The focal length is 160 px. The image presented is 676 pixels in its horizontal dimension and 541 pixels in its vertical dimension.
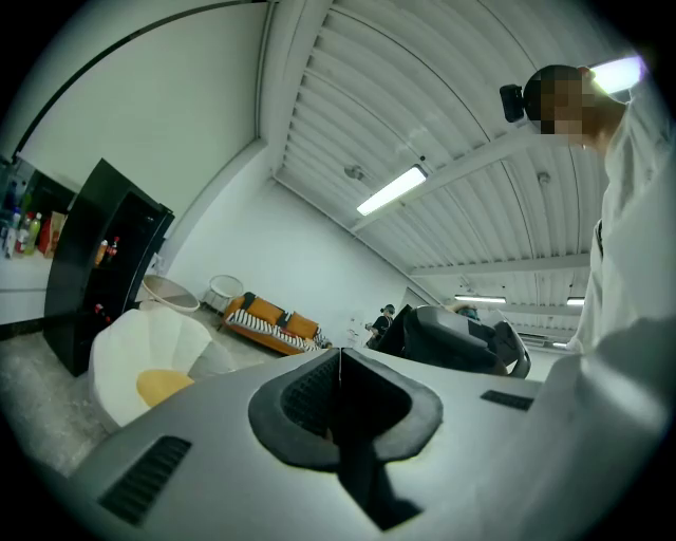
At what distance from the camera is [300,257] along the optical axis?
3.020 m

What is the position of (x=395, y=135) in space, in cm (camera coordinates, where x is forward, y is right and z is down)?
(138.6, 60.5, -145.3)

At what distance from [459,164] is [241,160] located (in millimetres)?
2595

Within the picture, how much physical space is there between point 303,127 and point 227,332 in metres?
3.110

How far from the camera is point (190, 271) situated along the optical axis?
185.5 cm

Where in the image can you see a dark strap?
[364, 482]

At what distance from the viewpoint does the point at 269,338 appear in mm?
2073

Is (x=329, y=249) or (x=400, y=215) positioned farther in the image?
(x=329, y=249)

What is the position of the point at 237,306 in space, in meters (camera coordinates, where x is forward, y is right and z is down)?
(2.089, -1.511, 0.556)

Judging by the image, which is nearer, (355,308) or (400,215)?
(400,215)

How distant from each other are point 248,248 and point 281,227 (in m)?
0.727

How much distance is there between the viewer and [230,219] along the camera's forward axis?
231.4cm

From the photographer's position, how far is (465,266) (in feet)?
8.625

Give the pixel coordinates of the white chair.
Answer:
(158, 353)

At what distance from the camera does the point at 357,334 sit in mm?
3082

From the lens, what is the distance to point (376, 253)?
147.63 inches

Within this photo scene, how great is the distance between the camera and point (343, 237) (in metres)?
3.431

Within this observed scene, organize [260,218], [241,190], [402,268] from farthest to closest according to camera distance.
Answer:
[402,268], [260,218], [241,190]

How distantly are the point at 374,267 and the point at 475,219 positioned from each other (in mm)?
2296
